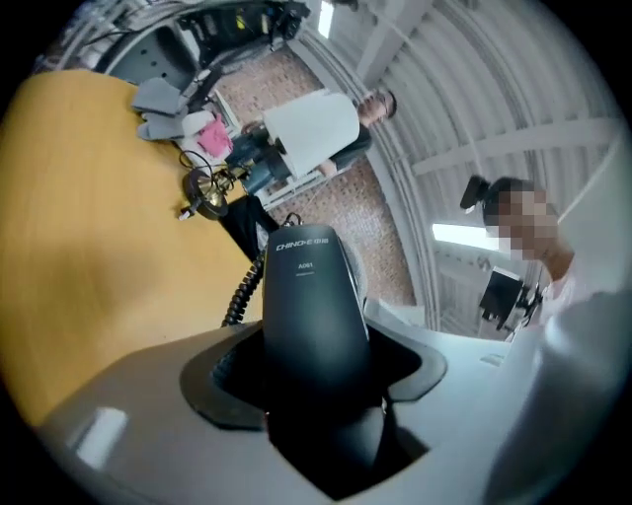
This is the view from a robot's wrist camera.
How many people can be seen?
Two
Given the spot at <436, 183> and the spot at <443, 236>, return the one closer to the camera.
the spot at <443, 236>
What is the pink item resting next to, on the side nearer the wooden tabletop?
Grey folded items
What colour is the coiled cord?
Black
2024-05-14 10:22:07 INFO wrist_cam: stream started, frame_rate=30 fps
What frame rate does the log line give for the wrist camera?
The log line gives a frame rate of 30 fps.
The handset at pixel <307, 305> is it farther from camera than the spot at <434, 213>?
no
